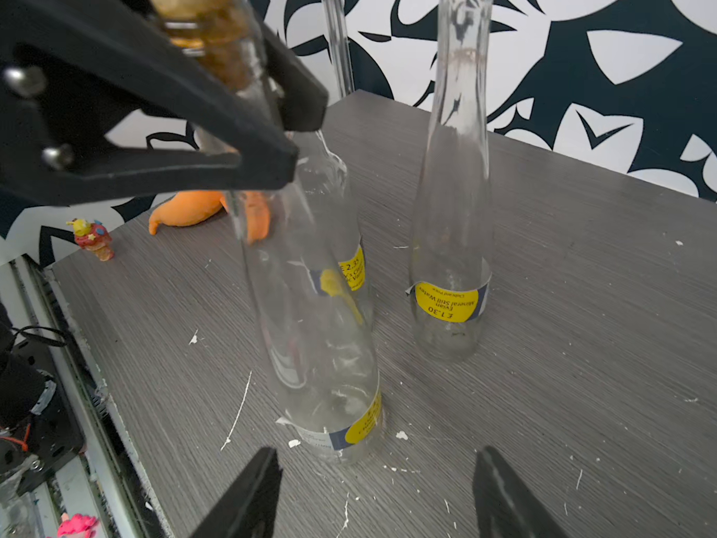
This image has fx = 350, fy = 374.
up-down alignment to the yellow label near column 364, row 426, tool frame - down: 12 cm
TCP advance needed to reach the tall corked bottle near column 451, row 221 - 17 cm
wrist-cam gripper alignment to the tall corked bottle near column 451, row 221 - right: 5 cm, up: 0 cm
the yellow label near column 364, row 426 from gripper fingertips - 17 cm
